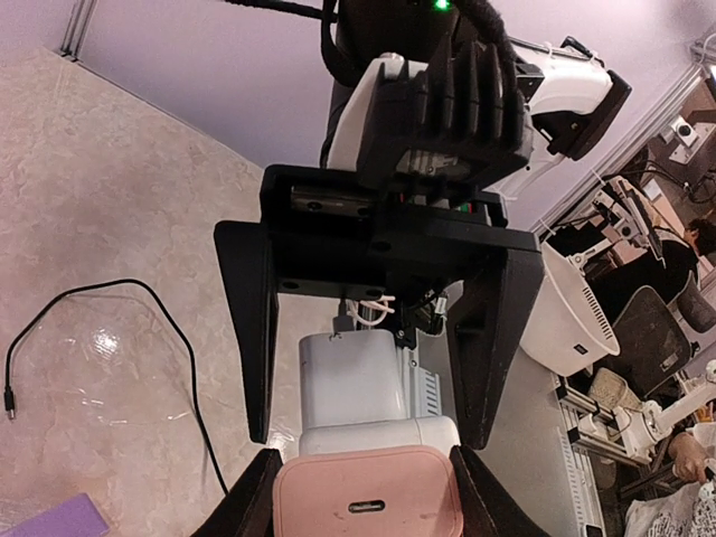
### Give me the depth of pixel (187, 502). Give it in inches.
10.5 inches

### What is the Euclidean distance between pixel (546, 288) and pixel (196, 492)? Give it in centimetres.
72.1 centimetres

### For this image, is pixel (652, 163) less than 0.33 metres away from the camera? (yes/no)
No

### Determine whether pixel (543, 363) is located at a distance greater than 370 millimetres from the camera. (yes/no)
Yes

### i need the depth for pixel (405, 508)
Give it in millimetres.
76 millimetres

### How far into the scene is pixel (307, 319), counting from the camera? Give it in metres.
0.495 metres

